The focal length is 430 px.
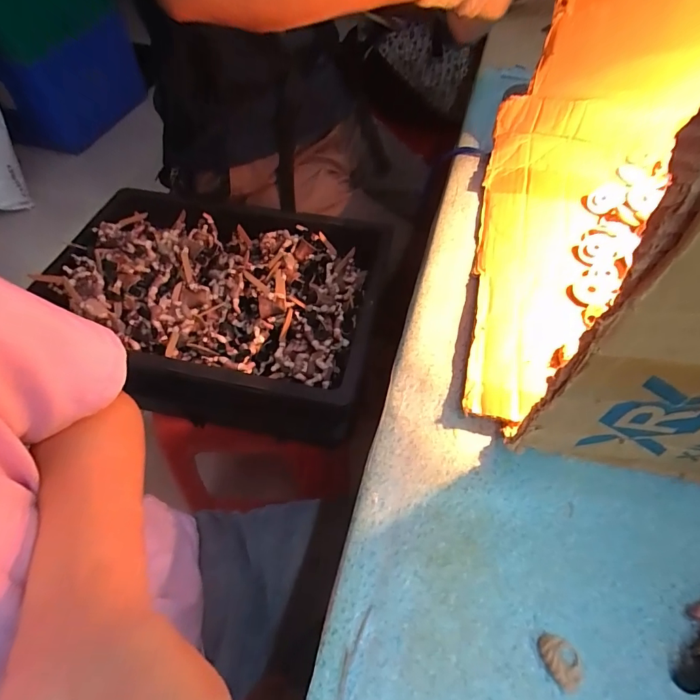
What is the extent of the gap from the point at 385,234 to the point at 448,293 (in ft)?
1.045

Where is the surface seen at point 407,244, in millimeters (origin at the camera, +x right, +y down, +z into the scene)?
(92, -169, 689)

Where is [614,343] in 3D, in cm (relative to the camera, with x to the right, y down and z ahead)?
(10.6, -0.3, 17.3)

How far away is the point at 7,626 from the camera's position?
0.184 m

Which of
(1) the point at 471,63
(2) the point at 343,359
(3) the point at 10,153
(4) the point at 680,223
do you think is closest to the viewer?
(4) the point at 680,223

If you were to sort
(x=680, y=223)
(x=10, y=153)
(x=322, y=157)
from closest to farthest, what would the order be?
(x=680, y=223), (x=322, y=157), (x=10, y=153)

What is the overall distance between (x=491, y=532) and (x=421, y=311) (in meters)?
0.177

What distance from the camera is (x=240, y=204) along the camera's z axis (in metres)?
0.682

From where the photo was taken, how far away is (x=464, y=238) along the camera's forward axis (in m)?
0.414

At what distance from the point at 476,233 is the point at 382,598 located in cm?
31.9

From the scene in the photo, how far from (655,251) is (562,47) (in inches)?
15.07

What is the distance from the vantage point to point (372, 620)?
237mm

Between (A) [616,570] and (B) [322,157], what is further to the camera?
(B) [322,157]

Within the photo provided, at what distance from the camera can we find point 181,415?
62.0cm

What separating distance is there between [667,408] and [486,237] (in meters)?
0.233

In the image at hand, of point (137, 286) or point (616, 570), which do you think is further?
point (137, 286)

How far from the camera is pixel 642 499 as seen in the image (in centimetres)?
27.0

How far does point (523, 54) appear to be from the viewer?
2.241 ft

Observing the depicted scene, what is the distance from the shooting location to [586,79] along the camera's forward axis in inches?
16.86

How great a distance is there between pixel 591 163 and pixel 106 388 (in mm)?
478

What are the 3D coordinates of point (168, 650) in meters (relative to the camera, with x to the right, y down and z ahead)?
(-0.058, 0.096, 0.138)

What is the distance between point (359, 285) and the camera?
0.636 metres

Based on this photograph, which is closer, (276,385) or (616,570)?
(616,570)
